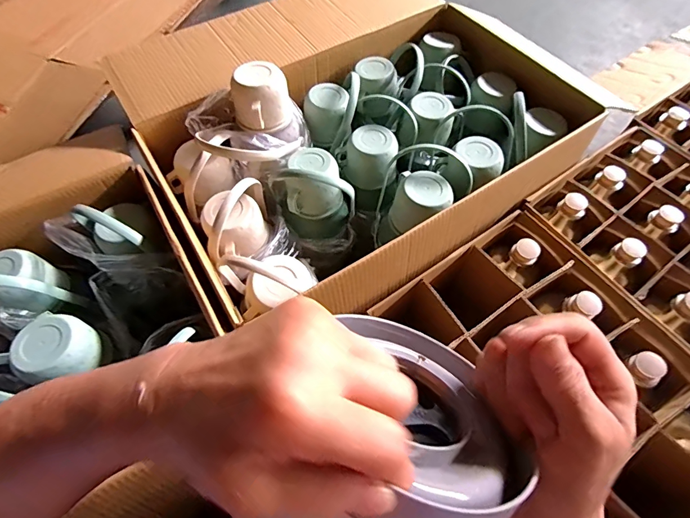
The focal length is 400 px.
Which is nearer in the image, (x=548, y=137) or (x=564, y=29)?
(x=548, y=137)

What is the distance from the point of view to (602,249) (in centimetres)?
73.1

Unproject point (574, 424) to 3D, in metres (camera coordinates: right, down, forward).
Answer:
(0.110, 0.079, 0.190)

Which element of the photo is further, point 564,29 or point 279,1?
point 564,29

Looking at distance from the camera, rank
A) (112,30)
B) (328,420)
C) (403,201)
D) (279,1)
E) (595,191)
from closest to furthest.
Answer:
(328,420), (403,201), (595,191), (279,1), (112,30)

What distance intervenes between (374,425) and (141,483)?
420mm

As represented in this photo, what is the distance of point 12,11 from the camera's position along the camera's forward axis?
1033mm

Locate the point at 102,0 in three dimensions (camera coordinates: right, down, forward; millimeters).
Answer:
(-696, -742, 1144)

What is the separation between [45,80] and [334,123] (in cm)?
69.8

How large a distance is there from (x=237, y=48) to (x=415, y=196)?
0.48 metres

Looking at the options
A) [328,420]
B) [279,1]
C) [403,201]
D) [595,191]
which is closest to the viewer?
[328,420]

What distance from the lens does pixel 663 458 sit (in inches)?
23.70

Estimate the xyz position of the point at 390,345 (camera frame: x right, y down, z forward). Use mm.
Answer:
(31, 59, 270)

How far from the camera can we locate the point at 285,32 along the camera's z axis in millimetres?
840

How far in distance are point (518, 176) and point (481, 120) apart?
0.686 ft

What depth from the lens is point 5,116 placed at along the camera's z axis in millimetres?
885

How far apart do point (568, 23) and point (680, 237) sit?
123.1cm

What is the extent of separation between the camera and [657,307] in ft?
2.24

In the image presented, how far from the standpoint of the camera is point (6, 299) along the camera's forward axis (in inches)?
22.81

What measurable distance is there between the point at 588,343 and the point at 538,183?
616 mm

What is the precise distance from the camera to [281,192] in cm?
78.0

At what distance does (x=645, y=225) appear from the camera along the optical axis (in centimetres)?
72.8

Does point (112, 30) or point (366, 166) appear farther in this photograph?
point (112, 30)
